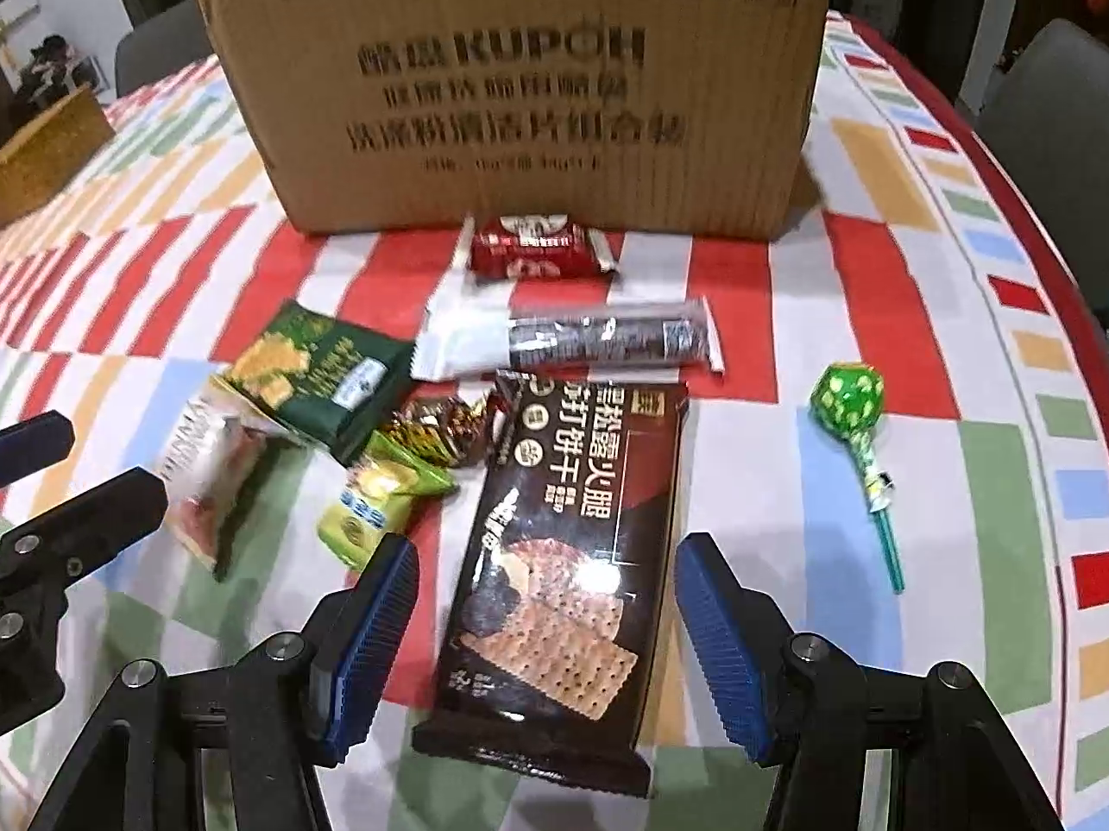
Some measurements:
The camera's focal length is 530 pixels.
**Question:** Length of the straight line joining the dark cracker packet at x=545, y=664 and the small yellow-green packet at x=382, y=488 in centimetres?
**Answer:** 6.9

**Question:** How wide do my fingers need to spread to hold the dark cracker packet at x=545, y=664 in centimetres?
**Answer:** 5.3

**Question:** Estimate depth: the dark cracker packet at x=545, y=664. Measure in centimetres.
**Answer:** 12.0

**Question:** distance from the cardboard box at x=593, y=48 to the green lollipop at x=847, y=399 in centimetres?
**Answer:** 13.8

